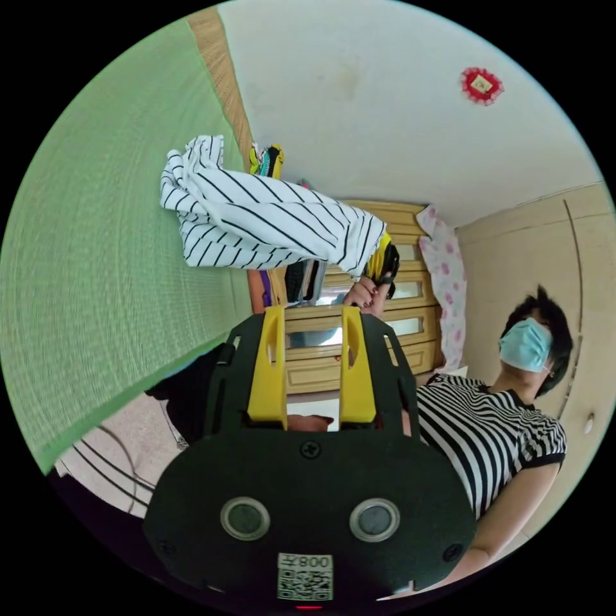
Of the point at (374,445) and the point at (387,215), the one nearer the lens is the point at (374,445).
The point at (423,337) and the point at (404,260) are 2.4 feet apart.
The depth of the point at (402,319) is 4.8 feet.
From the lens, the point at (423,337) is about 4.9 feet away.
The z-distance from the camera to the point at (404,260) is 4.5 feet.
